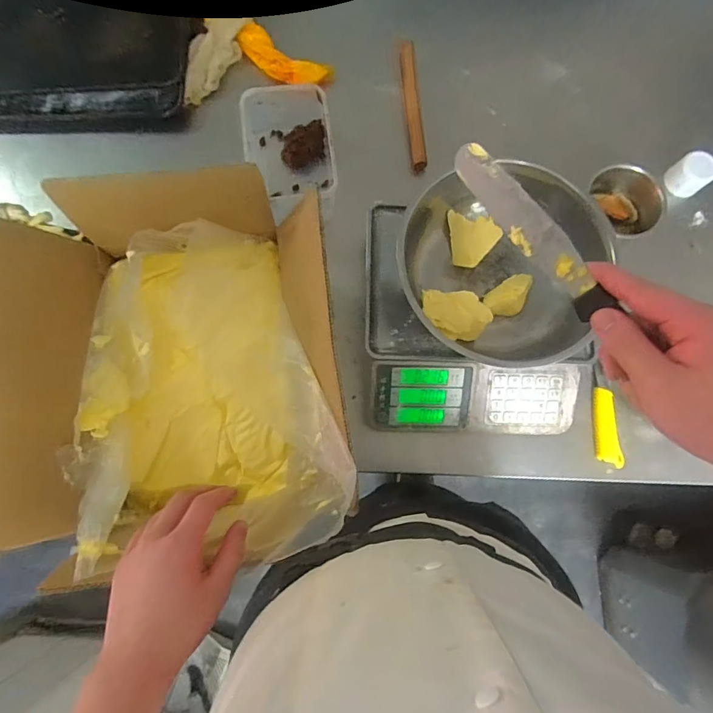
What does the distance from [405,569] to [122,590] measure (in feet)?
0.812

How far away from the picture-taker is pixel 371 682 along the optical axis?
22.9 cm

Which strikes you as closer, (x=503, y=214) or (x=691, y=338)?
(x=691, y=338)

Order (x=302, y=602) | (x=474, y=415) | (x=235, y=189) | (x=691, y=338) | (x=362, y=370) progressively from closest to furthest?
(x=691, y=338), (x=302, y=602), (x=235, y=189), (x=474, y=415), (x=362, y=370)

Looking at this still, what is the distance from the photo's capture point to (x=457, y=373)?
668mm

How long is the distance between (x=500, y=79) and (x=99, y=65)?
29.62 inches

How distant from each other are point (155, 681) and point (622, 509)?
151.4 centimetres

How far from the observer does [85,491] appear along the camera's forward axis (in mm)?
531

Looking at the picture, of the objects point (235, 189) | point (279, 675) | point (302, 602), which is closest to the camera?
point (279, 675)

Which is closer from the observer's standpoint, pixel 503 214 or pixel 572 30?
pixel 503 214

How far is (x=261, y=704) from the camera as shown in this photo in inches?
9.33

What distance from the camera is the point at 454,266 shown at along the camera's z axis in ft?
2.185

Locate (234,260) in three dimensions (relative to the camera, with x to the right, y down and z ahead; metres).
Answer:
(-0.159, -0.125, 0.578)

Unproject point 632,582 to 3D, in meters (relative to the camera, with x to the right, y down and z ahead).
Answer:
(0.872, 0.713, 1.400)

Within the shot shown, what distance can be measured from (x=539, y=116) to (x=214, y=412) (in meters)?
0.769

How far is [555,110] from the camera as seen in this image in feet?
2.655

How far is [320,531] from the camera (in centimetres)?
43.8

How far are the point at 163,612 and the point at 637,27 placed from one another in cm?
146.5

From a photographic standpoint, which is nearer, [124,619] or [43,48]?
[124,619]

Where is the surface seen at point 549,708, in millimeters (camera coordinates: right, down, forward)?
(85, 155, 195)

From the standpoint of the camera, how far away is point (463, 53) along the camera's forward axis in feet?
2.660

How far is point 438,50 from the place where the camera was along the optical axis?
2.647ft

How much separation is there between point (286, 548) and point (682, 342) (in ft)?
1.209
